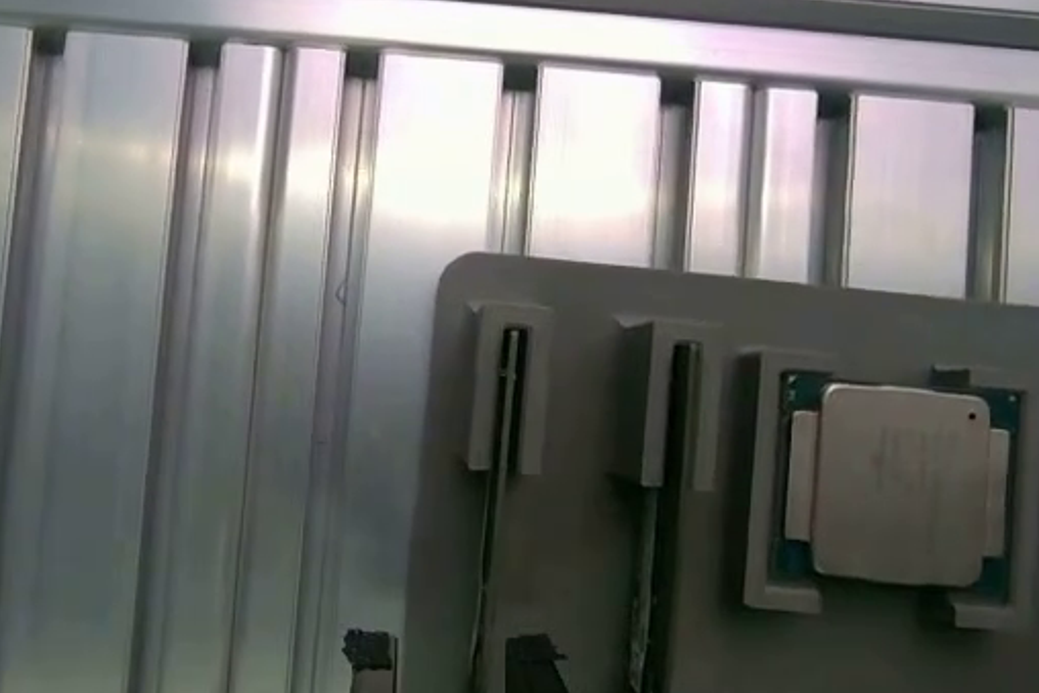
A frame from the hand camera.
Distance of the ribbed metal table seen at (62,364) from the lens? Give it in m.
0.200 metres

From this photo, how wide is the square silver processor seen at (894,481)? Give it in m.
0.038 metres

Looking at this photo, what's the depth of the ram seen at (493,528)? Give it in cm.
18.6 centimetres

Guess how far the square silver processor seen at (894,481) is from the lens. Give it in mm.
175 millimetres

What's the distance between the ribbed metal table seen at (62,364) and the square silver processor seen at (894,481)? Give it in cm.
19.6 centimetres

